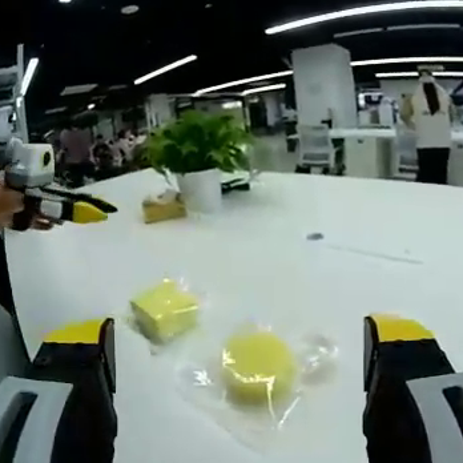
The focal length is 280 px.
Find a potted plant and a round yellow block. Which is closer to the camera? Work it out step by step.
Potted plant: at (198, 145), depth ≈ 83.3 cm
Round yellow block: at (260, 367), depth ≈ 24.5 cm
Comparison: 24.5 < 83.3
Closer to the camera: round yellow block
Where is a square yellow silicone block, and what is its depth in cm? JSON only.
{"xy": [165, 309], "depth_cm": 35.5}
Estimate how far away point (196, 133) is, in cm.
82.5
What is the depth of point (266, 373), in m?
0.24
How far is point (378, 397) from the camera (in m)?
0.06
